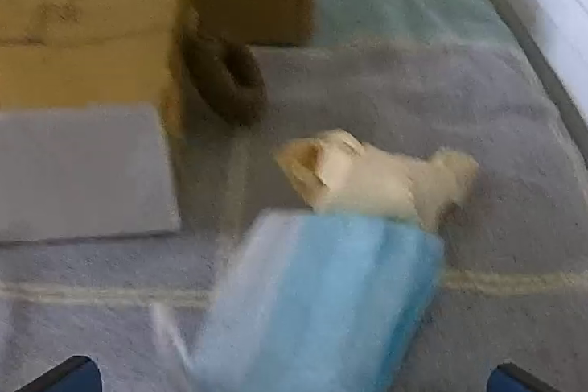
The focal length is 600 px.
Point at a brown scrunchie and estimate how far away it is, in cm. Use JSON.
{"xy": [225, 72], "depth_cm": 23.8}
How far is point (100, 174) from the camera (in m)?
0.193
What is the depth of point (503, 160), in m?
0.238
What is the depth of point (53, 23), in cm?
21.2
